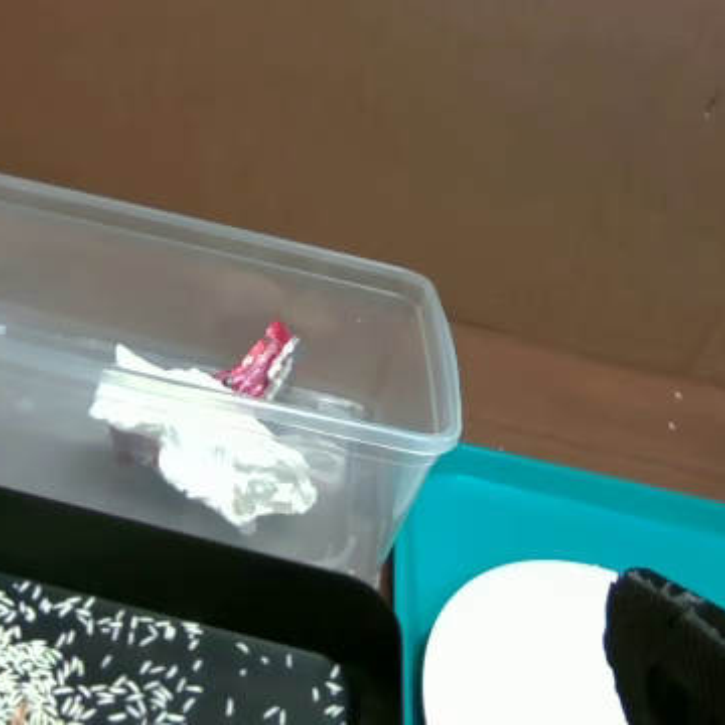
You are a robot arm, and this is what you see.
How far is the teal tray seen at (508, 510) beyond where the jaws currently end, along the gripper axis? 0.243m
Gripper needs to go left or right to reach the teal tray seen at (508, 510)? Right
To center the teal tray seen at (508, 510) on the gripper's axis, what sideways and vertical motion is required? 0.126m right and 0.179m down
